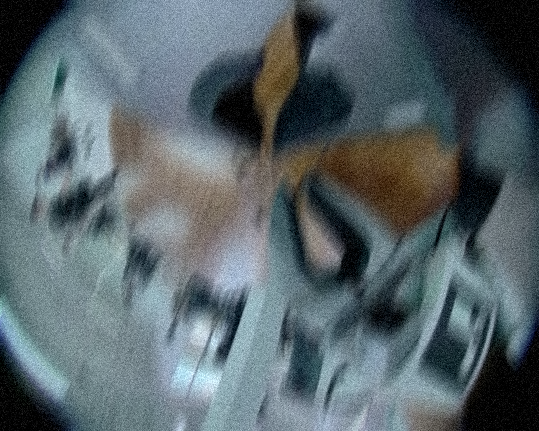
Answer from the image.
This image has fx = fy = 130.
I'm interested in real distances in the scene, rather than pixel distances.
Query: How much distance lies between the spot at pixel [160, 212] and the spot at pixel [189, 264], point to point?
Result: I get 28.3 centimeters.
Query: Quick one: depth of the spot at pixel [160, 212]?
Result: Roughly 26.7 centimeters from the viewpoint.
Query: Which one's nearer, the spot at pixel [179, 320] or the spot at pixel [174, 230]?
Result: The spot at pixel [174, 230], by the look of it.
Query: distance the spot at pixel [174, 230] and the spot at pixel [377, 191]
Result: My estimate is 43.3 centimeters.
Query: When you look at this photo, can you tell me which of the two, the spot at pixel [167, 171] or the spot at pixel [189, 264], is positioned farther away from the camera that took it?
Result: The spot at pixel [189, 264] lies farther out.
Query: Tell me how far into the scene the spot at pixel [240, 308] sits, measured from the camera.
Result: Looks like 117.9 centimeters.
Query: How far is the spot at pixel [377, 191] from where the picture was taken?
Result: Maybe 12.3 centimeters.
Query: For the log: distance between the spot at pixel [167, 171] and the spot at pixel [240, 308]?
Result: My estimate is 146.8 centimeters.
